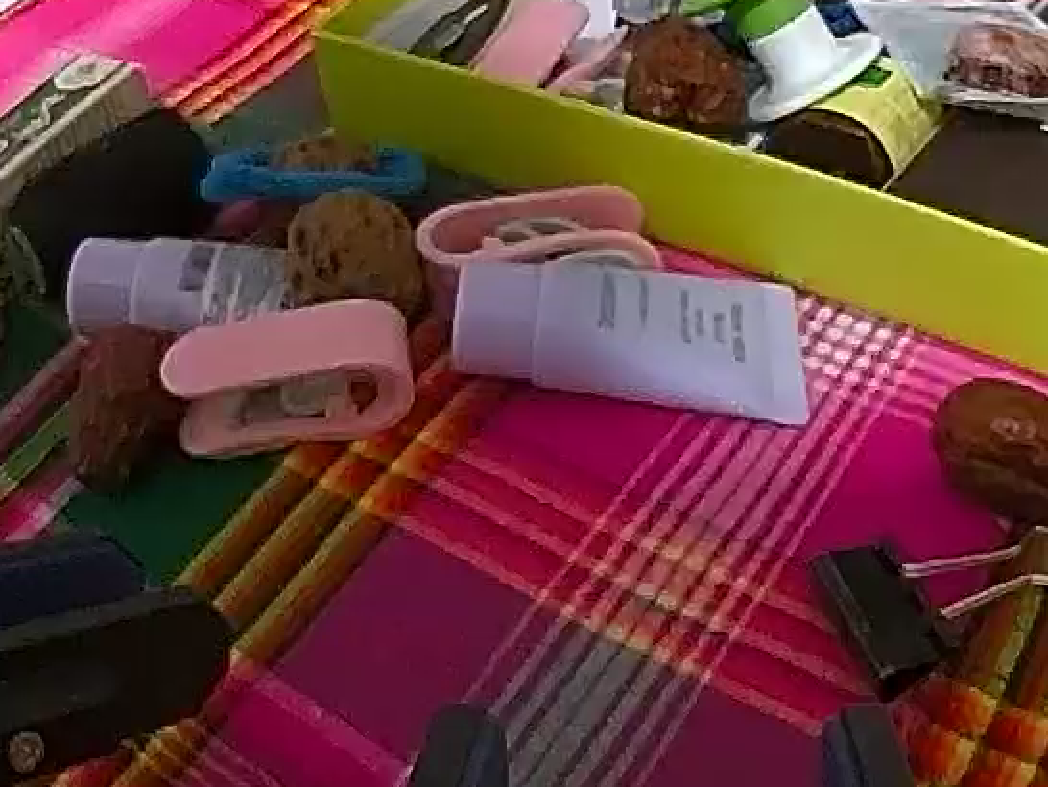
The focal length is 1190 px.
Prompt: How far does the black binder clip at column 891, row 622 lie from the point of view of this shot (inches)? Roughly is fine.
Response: 7 inches, roughly.

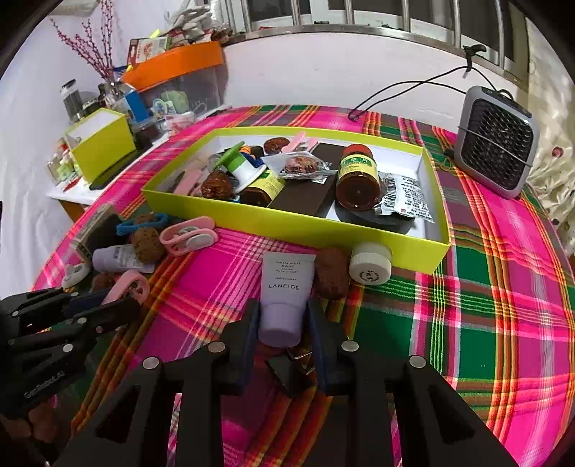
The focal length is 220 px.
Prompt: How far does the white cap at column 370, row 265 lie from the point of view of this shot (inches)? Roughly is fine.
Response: 5 inches, roughly.

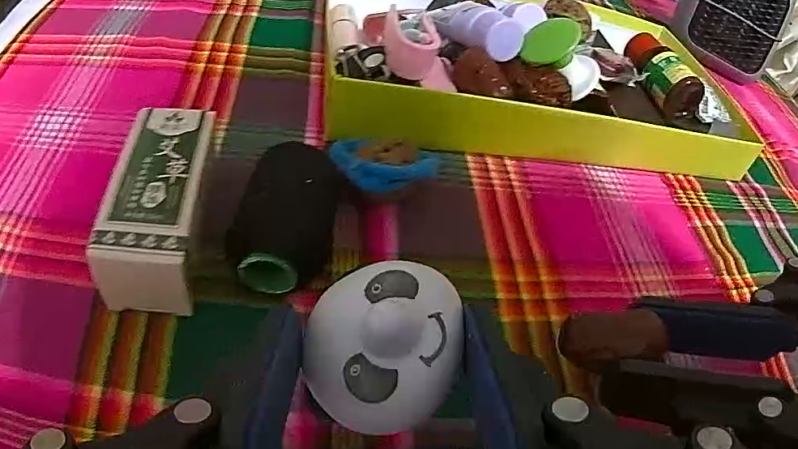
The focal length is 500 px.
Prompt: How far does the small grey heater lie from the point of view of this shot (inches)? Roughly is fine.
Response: 14 inches, roughly.

